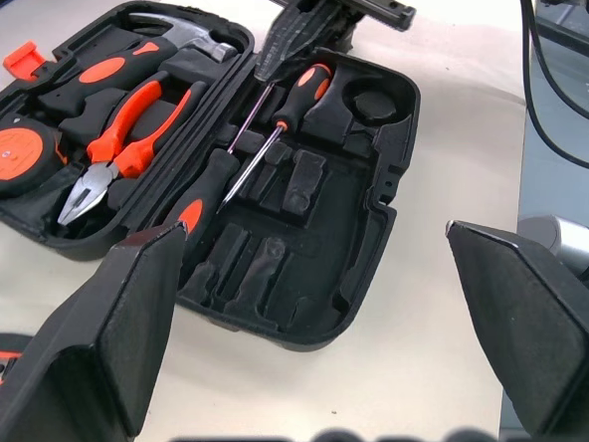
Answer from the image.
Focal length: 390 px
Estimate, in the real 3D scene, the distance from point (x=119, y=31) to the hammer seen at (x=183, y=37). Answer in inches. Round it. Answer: 2 inches
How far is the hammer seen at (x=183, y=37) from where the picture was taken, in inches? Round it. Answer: 13 inches
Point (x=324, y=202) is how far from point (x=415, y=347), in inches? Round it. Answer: 4 inches
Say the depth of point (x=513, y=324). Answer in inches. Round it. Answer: 3 inches
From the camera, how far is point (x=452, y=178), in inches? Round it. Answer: 12 inches
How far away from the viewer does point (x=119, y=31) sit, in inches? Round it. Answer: 13 inches
